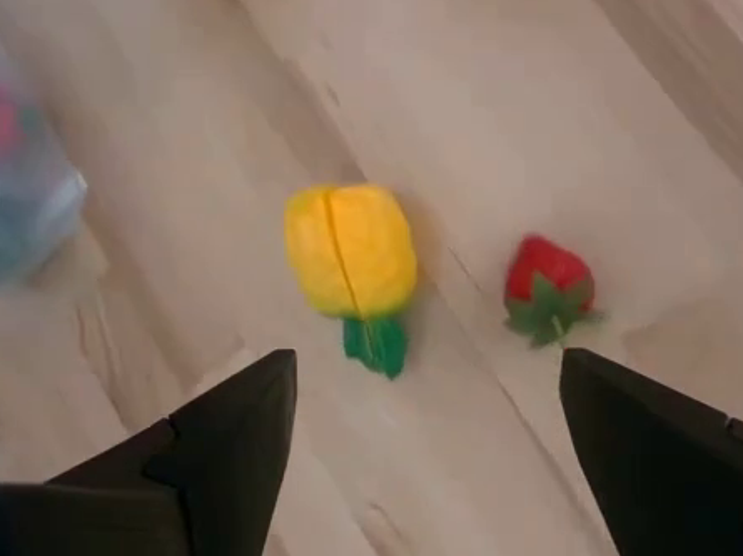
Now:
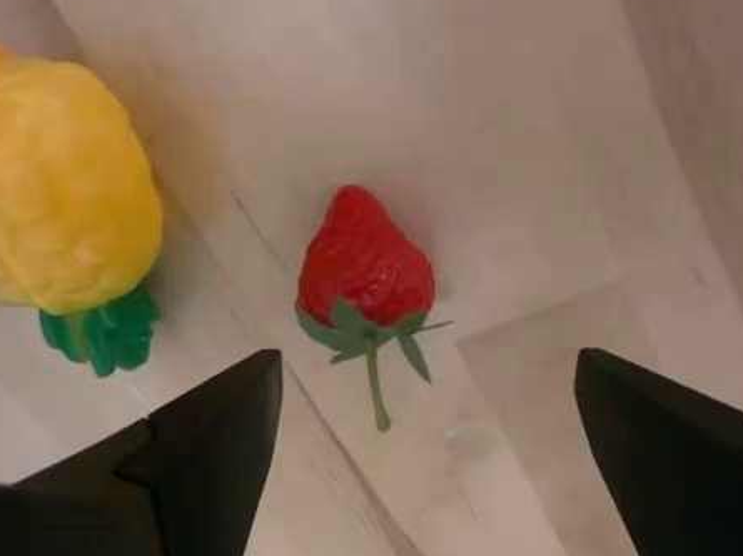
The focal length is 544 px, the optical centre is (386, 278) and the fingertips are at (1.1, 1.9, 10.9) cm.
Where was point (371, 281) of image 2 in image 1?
[552, 266]
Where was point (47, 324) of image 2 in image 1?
[350, 333]
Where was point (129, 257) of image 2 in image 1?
[403, 278]
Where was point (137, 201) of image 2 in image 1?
[406, 250]
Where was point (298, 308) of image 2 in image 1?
[507, 298]
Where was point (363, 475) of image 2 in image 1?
[561, 472]
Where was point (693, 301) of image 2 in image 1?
out of view
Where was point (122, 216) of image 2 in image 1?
[400, 254]
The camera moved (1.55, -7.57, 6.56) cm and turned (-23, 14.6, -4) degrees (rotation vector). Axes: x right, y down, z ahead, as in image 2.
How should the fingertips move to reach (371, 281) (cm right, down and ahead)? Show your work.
In image 1: (552, 266)
Lens distortion: small
Corrected for the turn = (552, 266) rotated by (23, -14.6, 4) degrees = (423, 46)
Disparity in y = 46 - 281 = -235 px
Pixels from centre = 46 - 278 = -232 px
Depth = (focal length * move down - pixels from centre * move ahead) / disparity = (544 * (-7.57) - (-232) * 6.56) / (-235) = (-4118.08 - (-1521.92)) / (-235) = -2596.16 / (-235) = 11.0 cm
Right of the camera = (x - centre x) * depth / focal length = (371 - 386) * 11.0 / 544 = -0.3 cm
Down from the camera = (y - centre y) * depth / focal length = (281 - 278) * 11.0 / 544 = 0.1 cm
Offset = (right, down, depth) - fingertips = (-0.3, 0.1, 11.0) - (1.1, 1.9, 10.9) = (-1.4, -1.8, 0.1) cm
If I closed now, would that point be between the fingertips? maybe
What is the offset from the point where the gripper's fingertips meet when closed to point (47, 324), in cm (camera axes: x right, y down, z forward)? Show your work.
In image 1: (350, 333)
Lens distortion: small
Corrected for the turn = (350, 333) rotated by (23, -14.6, 4) degrees = (202, 97)
Disparity in y = 97 - 324 = -227 px
Pixels from centre = 97 - 278 = -181 px
Depth = (focal length * move down - pixels from centre * move ahead) / disparity = (544 * (-7.57) - (-181) * 6.56) / (-227) = (-4118.08 - (-1187.36)) / (-227) = -2930.72 / (-227) = 12.9 cm
Right of the camera = (x - centre x) * depth / focal length = (47 - 386) * 12.9 / 544 = -8.0 cm
Down from the camera = (y - centre y) * depth / focal length = (324 - 278) * 12.9 / 544 = 1.1 cm
Offset = (right, down, depth) - fingertips = (-8.0, 1.1, 12.9) - (1.1, 1.9, 10.9) = (-9.1, -0.8, 2.0) cm
If I closed now, would that point be between the fingertips? no
